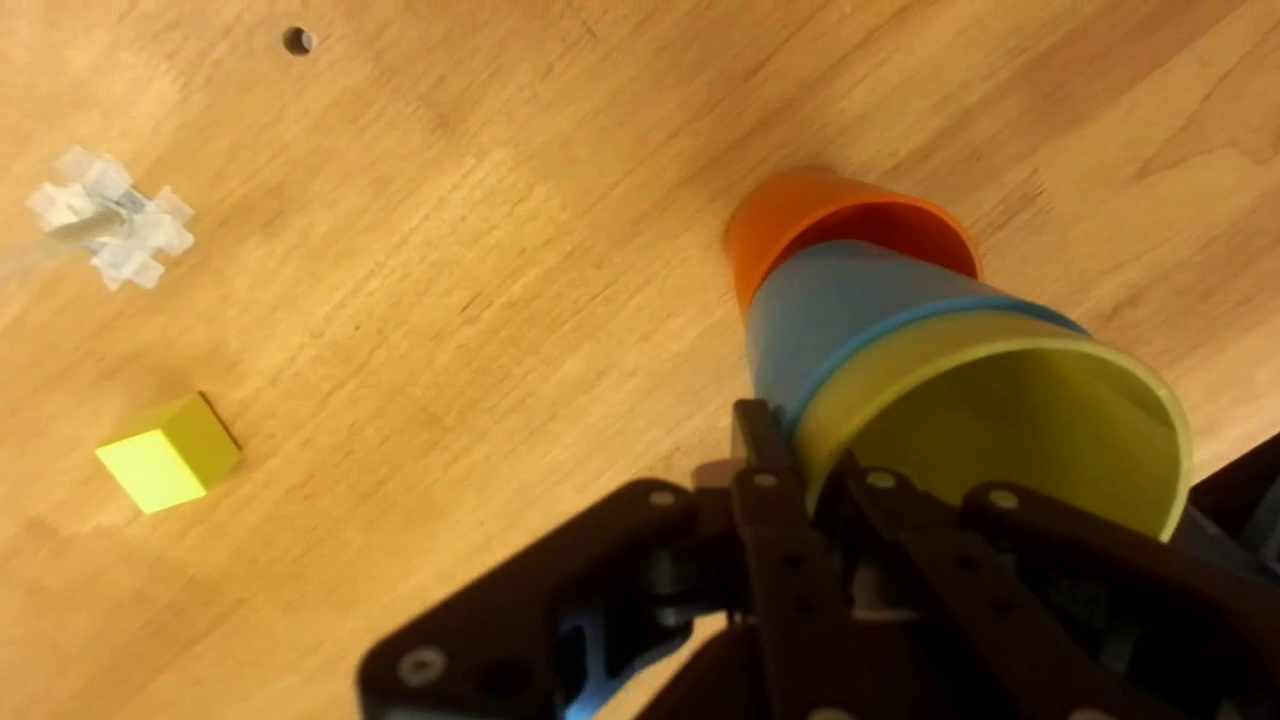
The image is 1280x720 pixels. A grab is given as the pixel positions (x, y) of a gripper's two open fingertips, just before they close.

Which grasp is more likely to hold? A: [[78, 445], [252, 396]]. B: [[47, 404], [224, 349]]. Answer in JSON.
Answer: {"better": "A", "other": "misses"}

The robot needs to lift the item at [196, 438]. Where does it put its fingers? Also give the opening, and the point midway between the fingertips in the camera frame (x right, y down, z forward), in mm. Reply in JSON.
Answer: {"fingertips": [[98, 380], [220, 505]], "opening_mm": 73, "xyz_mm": [-204, 35, 313]}

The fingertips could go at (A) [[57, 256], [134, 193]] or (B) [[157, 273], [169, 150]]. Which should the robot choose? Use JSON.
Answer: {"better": "A", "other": "misses"}

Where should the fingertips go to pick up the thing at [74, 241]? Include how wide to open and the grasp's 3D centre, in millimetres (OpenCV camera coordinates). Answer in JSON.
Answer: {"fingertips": [[58, 192], [133, 258]], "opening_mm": 31, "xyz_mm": [-198, -50, 267]}

